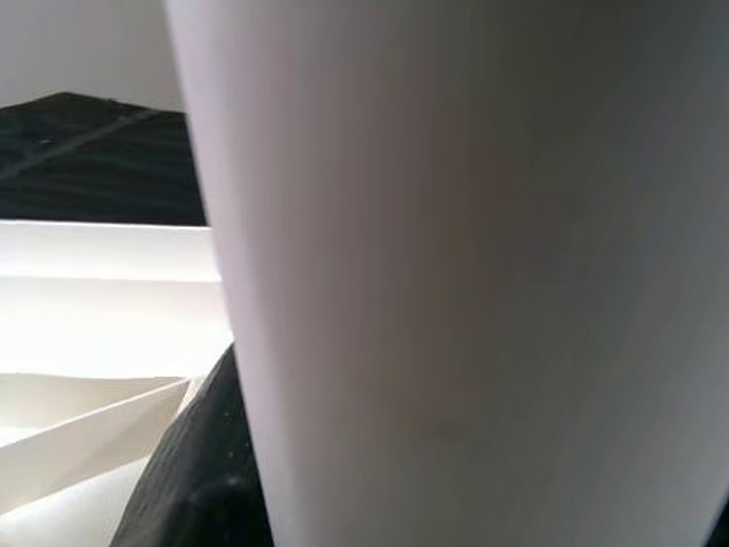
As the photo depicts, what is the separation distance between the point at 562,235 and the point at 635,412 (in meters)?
0.019

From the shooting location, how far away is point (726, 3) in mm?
36

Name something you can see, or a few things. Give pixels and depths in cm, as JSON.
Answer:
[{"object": "leg", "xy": [500, 246], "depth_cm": 4.4}]

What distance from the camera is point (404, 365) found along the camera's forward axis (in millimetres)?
51

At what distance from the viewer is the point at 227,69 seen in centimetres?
4.8

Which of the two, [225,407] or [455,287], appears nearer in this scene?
[455,287]

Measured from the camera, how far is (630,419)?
0.168ft

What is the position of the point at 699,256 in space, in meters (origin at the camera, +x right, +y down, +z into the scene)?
(0.027, -0.001, 0.045)

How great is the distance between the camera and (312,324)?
53 mm

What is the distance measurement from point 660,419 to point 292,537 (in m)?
0.039

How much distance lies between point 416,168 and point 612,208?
0.049 ft

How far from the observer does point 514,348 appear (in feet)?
0.157

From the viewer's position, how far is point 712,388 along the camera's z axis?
52 mm

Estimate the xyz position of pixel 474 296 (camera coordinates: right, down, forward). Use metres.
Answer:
(0.009, 0.002, 0.047)

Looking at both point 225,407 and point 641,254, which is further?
point 225,407

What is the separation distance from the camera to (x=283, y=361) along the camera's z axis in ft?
0.187
